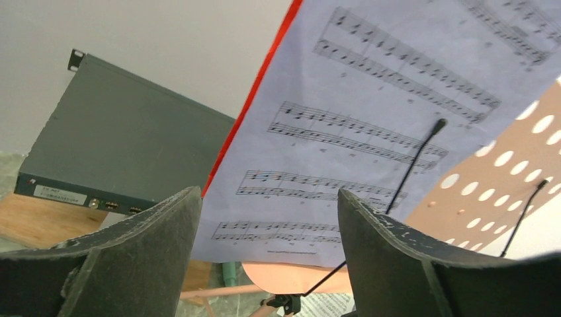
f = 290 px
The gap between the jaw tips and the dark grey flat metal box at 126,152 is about 33 centimeters.
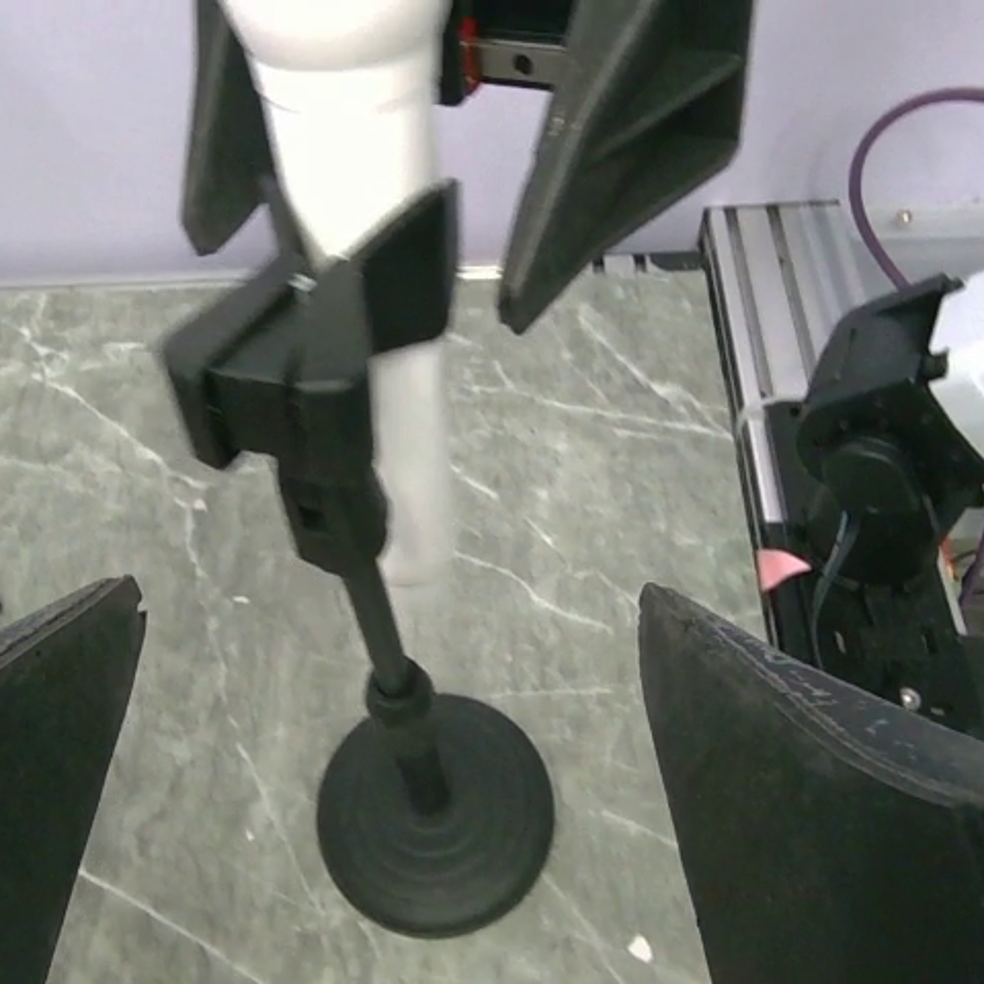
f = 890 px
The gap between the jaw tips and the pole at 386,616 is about 9 centimeters.
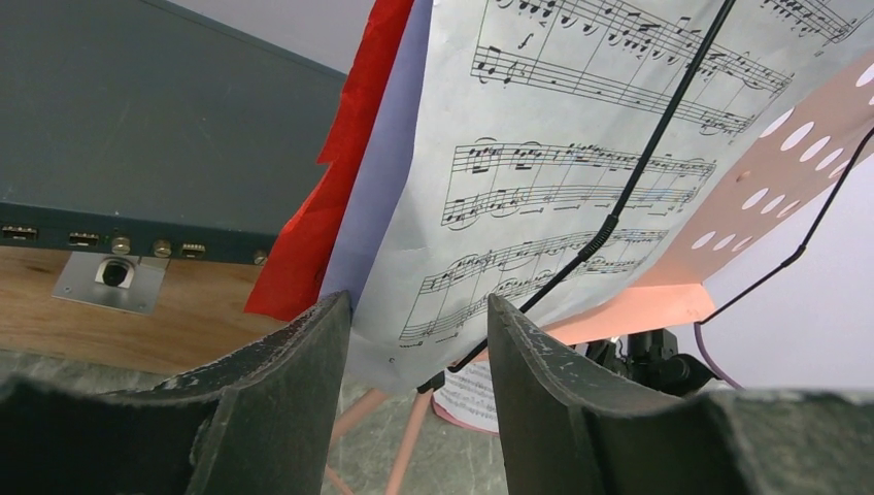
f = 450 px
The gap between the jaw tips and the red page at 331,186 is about 5 centimeters.
